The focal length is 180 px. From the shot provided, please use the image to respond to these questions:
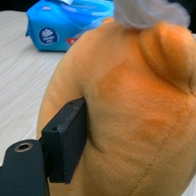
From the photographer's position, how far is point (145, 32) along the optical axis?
0.253ft

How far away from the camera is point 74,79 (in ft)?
0.310

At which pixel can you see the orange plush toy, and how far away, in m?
[134, 106], 0.074 m

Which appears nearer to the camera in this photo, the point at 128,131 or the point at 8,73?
the point at 128,131

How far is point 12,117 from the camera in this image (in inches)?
8.92

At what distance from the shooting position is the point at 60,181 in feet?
0.235

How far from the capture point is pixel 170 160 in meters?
0.071

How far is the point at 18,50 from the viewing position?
358mm

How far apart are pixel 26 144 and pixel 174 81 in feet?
0.207

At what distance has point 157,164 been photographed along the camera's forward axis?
0.071 meters

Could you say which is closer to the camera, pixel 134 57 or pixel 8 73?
pixel 134 57

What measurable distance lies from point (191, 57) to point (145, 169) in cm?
5.0

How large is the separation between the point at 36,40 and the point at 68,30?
0.210ft

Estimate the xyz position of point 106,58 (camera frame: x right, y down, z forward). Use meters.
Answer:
(0.004, -0.019, 0.085)

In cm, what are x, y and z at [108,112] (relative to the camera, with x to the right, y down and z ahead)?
(0.5, 0.6, 7.9)

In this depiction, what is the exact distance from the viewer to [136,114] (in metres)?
0.074

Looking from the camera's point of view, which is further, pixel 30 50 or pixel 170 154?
pixel 30 50

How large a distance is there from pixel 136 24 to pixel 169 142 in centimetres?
5.6
